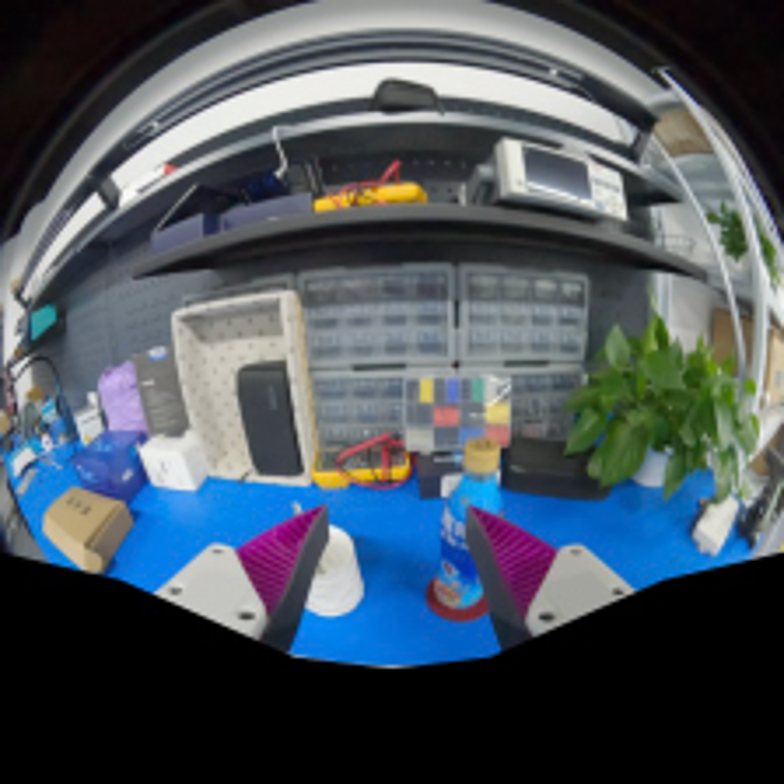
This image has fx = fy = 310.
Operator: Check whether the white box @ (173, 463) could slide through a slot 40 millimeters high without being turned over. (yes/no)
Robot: no
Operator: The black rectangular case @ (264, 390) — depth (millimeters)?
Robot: I'd estimate 478 millimeters.
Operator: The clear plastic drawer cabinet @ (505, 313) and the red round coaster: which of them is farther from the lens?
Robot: It's the clear plastic drawer cabinet.
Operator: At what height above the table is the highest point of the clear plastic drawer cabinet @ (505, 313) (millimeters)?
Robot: It reaches 364 millimeters.
